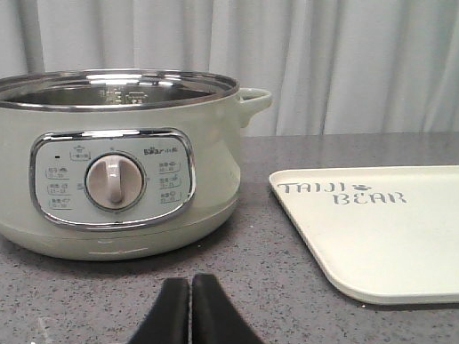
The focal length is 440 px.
**Question:** would 20 inches of forward travel leave the gripper short of the pot at x=104, y=170
A) No
B) Yes
**Answer:** A) No

**Question:** In the approach direction, what's the distance between the fingertips and the tray at x=411, y=241?
A) 18.4 inches
B) 5.2 inches
C) 9.8 inches
**Answer:** C) 9.8 inches

**Question:** How far must I translate sideways so my jaws align with the tray at x=411, y=241?
A) left: 8.1 inches
B) right: 8.1 inches
**Answer:** B) right: 8.1 inches

**Question:** Lateral offset direction of the pot at x=104, y=170 relative to the TCP: left or right?
A) right
B) left
**Answer:** B) left

